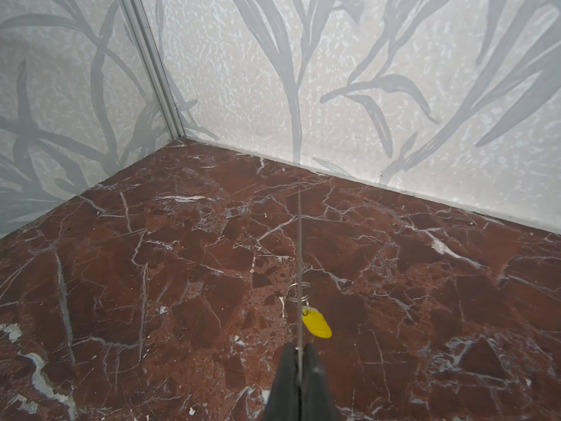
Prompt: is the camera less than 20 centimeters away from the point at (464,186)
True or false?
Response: False

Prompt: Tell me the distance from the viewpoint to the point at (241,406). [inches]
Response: 9.9 inches

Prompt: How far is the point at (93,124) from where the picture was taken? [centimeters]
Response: 60.6 centimeters

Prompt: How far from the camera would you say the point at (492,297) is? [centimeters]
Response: 29.7 centimeters

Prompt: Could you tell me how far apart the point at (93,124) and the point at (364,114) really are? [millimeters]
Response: 600 millimeters

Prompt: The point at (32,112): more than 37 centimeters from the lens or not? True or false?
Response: True

